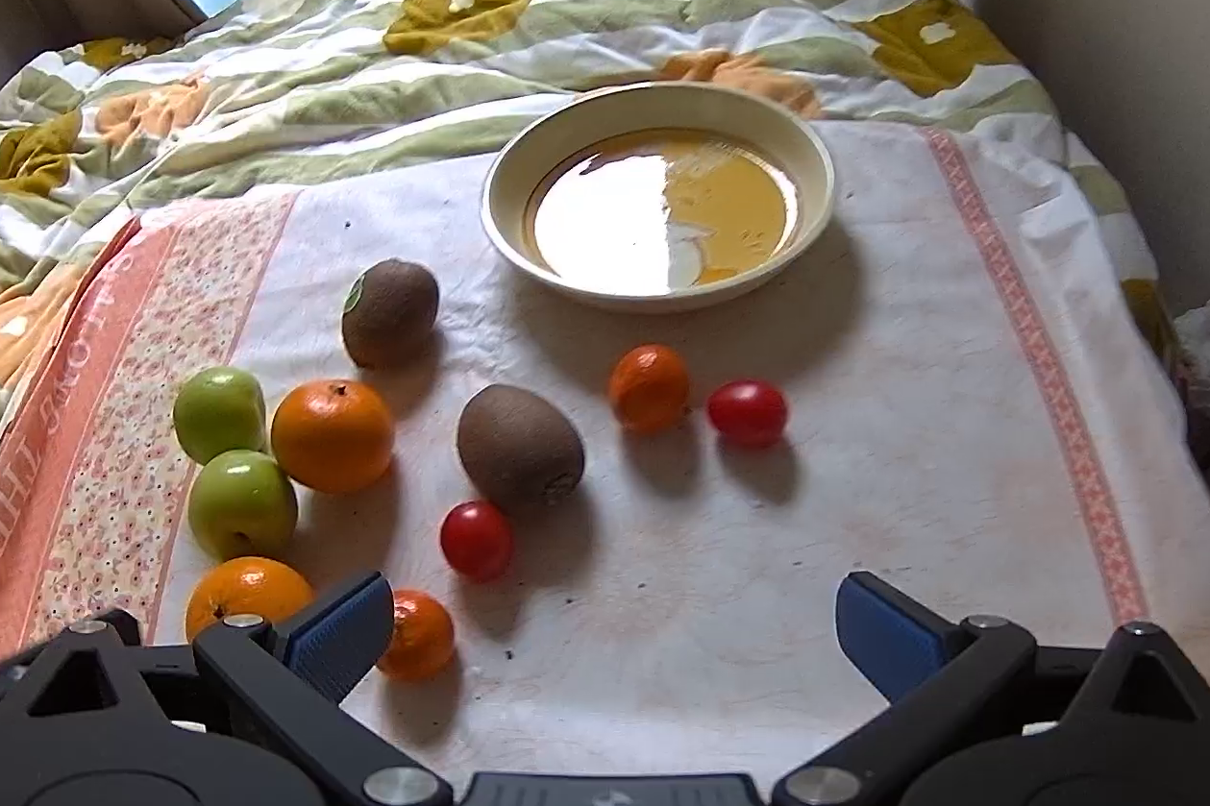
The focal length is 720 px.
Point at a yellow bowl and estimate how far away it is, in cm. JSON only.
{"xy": [755, 124], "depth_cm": 41.4}
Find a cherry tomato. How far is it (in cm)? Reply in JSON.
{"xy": [473, 536], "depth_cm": 27.7}
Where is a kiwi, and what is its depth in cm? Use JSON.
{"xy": [521, 453], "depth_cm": 28.7}
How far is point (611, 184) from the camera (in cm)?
41.8
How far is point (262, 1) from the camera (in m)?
1.146
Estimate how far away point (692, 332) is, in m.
0.353
